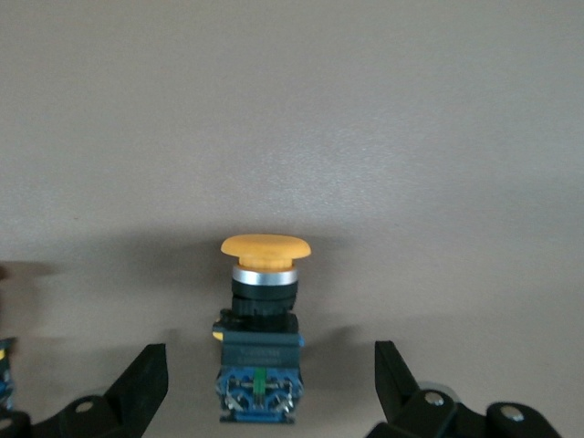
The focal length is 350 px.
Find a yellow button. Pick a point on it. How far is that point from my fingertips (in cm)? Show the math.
Where the fingertips would meet: pixel (270, 349), depth ~ 16.4 cm
Yellow button: pixel (260, 251), depth ~ 15.3 cm
Ahead = object depth - fingertip depth = 15.3 - 16.4 = -1.1 cm
Right of the fingertips ~ -0.4 cm
Down from the fingertips ~ -4.6 cm
Total distance = sqrt(ahead**2 + right**2 + down**2) = sqrt((-1.1)**2 + (-0.4)**2 + (-4.6)**2) = 4.7 cm
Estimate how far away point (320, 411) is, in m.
0.177
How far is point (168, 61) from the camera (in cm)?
16.9
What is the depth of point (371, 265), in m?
0.177
